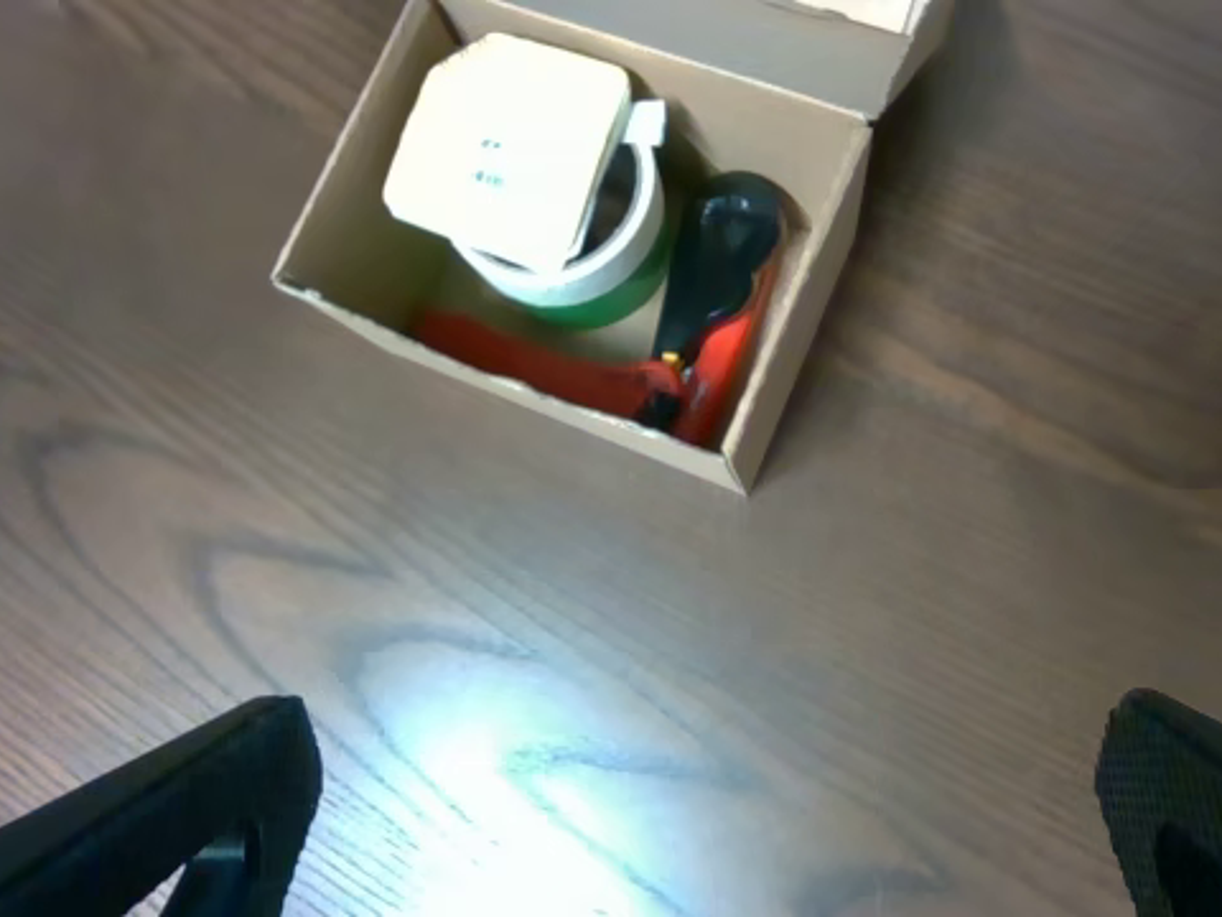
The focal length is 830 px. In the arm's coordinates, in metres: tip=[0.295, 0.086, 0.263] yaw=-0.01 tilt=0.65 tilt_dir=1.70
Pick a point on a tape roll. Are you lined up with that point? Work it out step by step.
Tape roll: at (589, 294)
Spot straight below the gripper: (772, 667)
Offset right in the picture ≈ -0.073 m
Offset up in the picture ≈ 0.150 m
Picture right, in the arm's axes = (cos(yaw), sin(yaw)) = (cos(-0.01), sin(-0.01)) = (1.000, -0.010)
Picture up, in the arm's axes = (-sin(yaw), cos(yaw)) = (0.010, 1.000)
Move = offset right * picture right + offset up * picture up = -0.073 * (1.000, -0.010) + 0.150 * (0.010, 1.000) = (-0.071, 0.151) m
Target = tip + move = (0.295, 0.086) + (-0.071, 0.151) = (0.224, 0.237) m
Distance to move = sqrt((-0.071)^2 + 0.151^2) = 0.167 m
Lined up (within 0.02 m)? 0.167 >= 0.02, so no
